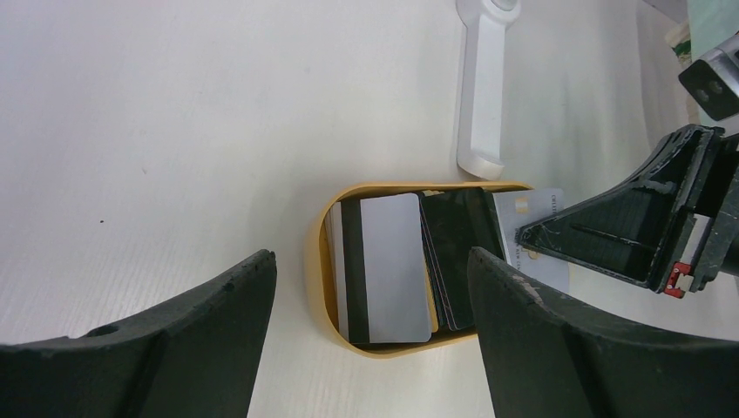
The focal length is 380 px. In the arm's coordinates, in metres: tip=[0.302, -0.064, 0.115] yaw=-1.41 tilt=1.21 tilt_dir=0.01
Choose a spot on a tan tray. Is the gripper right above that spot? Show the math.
Tan tray: at (312, 262)
Where the gripper would land: (321, 278)
Offset right in the picture ~ -0.004 m
Offset up in the picture ~ 0.010 m
Picture right, in the arm's axes = (cos(yaw), sin(yaw)) = (cos(-1.41), sin(-1.41)) = (0.160, -0.987)
Picture up, in the arm's axes = (-sin(yaw), cos(yaw)) = (0.987, 0.160)
Move = offset right * picture right + offset up * picture up = -0.004 * (0.160, -0.987) + 0.010 * (0.987, 0.160) = (0.009, 0.006) m
Target = tip + move = (0.302, -0.064) + (0.009, 0.006) = (0.311, -0.058) m
Distance to move = sqrt(0.009**2 + 0.006**2) = 0.011 m
Lined up (within 0.02 m)? 0.011 < 0.02, so yes
